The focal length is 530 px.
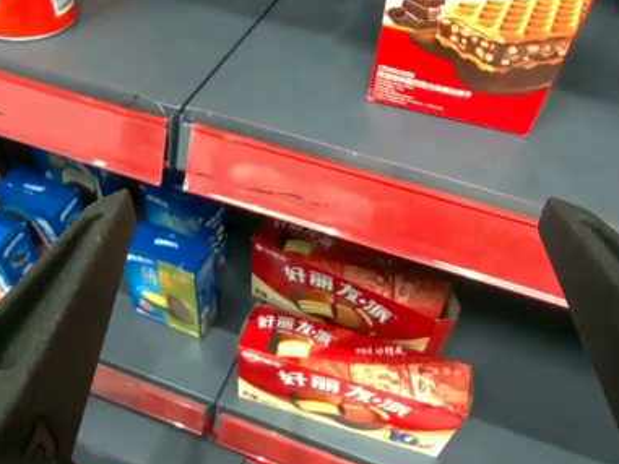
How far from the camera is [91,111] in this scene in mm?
321

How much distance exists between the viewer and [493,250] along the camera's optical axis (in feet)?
0.931

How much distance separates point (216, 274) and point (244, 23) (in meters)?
0.347

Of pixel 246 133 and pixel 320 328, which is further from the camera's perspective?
pixel 320 328

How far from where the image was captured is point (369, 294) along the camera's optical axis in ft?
2.008

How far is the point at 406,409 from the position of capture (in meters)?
0.543

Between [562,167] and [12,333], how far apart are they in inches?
11.65

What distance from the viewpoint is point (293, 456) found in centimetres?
62.7

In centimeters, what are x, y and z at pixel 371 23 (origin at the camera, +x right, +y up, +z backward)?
(4.6, 15.8, -40.0)

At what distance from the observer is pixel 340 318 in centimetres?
66.2

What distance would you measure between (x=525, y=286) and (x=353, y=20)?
0.782 feet

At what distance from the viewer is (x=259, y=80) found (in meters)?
0.339

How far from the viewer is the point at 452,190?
29.0 cm

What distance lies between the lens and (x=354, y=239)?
0.303 metres

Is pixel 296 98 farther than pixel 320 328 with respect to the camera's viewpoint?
No

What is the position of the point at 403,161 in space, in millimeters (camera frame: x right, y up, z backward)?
(52, 39, -294)

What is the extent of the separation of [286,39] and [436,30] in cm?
12.5

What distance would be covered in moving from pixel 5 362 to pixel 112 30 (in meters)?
0.343

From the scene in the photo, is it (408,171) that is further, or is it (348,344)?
(348,344)

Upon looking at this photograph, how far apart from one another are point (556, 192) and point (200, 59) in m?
0.234

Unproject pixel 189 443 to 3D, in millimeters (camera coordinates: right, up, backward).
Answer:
(-207, -364, -914)
